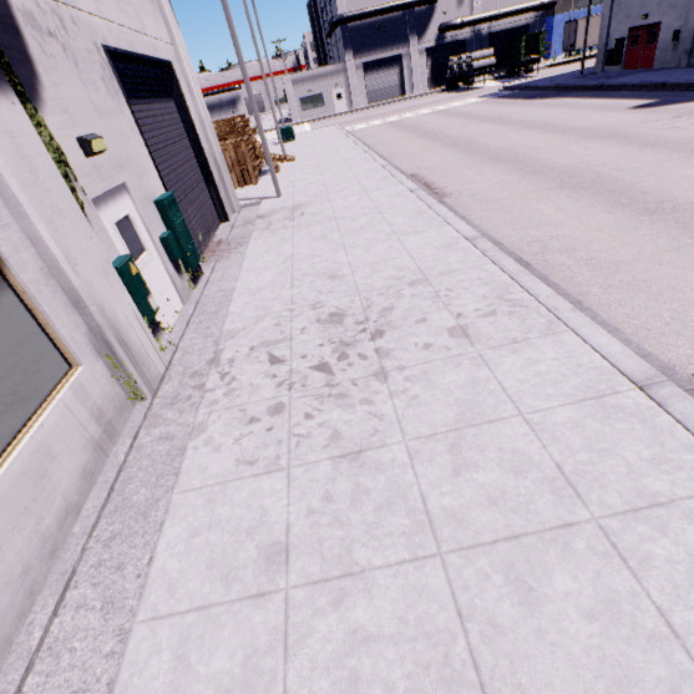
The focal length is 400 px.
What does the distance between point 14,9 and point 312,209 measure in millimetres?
8258

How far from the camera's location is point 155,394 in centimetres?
605

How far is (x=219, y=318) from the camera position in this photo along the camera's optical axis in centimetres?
795

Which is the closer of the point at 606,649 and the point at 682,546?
the point at 606,649

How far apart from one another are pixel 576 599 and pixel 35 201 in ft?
20.8

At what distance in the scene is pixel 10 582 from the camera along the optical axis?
11.0 ft

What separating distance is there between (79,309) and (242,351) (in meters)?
2.18

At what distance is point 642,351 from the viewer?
4.80 m

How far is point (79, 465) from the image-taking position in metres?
4.46

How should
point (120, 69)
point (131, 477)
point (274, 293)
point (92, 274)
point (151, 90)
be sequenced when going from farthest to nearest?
point (151, 90) → point (120, 69) → point (274, 293) → point (92, 274) → point (131, 477)

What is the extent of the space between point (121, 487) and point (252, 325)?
3.31 metres

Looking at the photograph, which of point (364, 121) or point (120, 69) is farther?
point (364, 121)

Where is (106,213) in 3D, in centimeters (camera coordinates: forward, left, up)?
(655, 381, 210)

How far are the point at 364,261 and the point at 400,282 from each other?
1.50 m

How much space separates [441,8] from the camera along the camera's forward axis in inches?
1930

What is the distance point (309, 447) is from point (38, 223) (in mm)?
3898

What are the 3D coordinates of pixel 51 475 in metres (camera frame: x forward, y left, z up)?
(4.06, 3.00, -1.32)

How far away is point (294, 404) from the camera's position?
5001 millimetres

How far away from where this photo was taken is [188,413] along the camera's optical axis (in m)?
5.54

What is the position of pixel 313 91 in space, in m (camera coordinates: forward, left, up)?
(51.98, 4.16, 31.89)

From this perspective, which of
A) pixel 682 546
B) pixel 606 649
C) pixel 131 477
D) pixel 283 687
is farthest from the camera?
pixel 131 477

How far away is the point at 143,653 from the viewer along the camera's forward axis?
2894mm

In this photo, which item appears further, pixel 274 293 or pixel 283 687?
pixel 274 293
